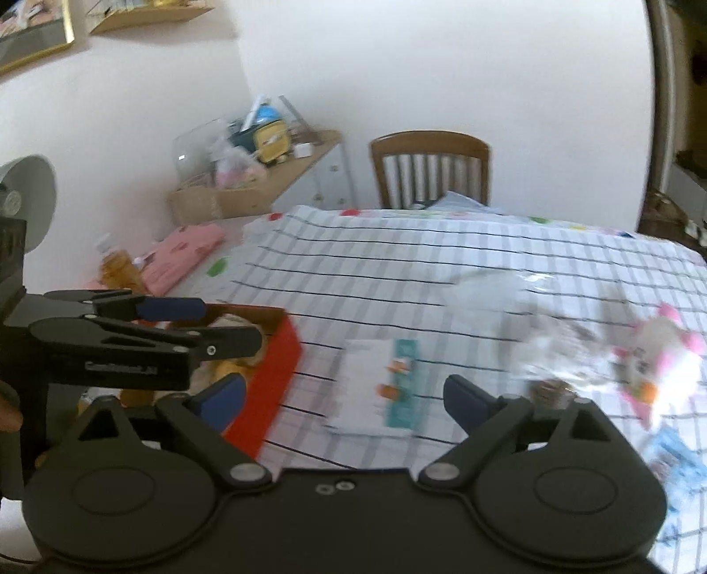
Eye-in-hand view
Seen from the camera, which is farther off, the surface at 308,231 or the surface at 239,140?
surface at 239,140
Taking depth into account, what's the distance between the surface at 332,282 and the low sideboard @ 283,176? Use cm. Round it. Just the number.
55
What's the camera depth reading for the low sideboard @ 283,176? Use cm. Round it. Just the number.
92
